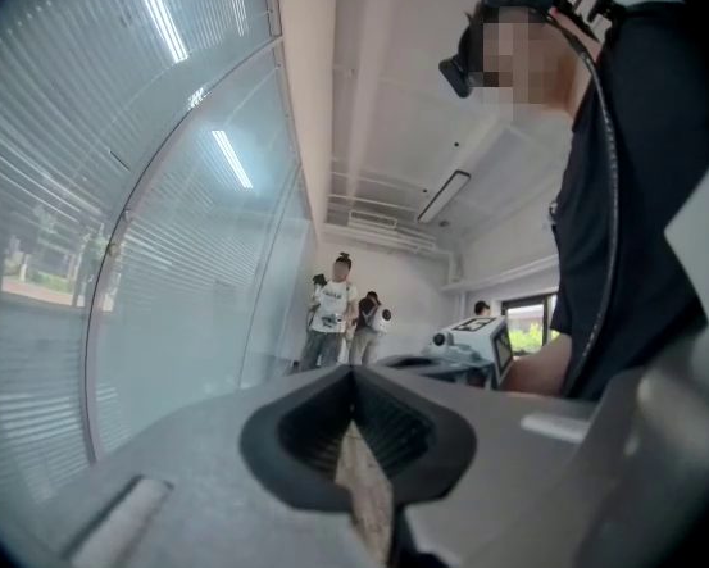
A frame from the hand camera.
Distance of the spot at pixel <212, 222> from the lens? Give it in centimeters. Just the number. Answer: 66.8
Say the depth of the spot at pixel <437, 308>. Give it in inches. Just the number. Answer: 162.8
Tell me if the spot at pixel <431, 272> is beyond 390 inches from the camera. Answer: no
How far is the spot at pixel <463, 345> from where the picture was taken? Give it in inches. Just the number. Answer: 8.5
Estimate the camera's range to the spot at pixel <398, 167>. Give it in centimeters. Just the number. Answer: 281.7
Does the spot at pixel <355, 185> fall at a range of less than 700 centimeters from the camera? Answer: yes
